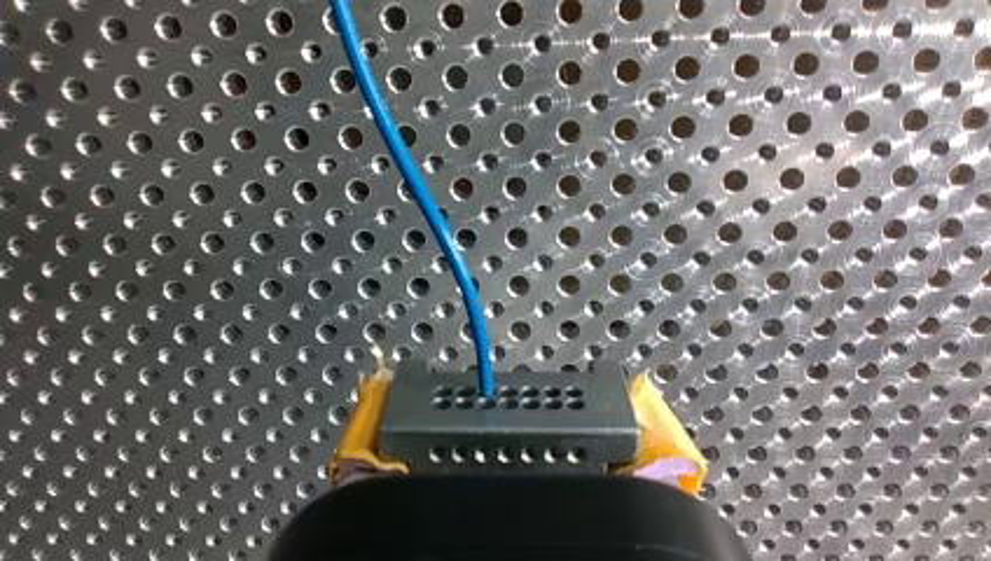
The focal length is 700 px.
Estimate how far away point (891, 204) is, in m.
0.259
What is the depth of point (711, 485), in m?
0.313
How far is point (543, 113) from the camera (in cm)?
25.3
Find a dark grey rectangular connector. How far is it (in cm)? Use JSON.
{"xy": [555, 424], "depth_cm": 11.9}
